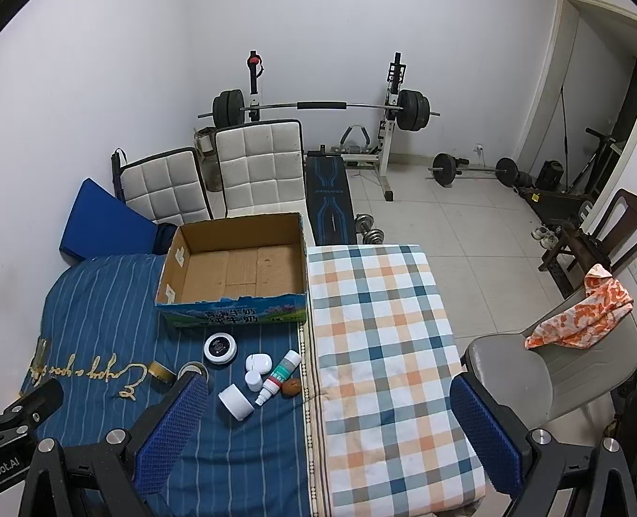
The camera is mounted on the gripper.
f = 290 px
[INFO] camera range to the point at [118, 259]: 73 centimetres
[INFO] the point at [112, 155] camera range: 95 centimetres
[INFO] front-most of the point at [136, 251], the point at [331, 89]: the point at [136, 251]
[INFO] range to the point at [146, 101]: 114 centimetres
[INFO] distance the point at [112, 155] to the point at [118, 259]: 55 centimetres
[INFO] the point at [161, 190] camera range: 109 centimetres
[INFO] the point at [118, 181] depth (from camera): 99 centimetres
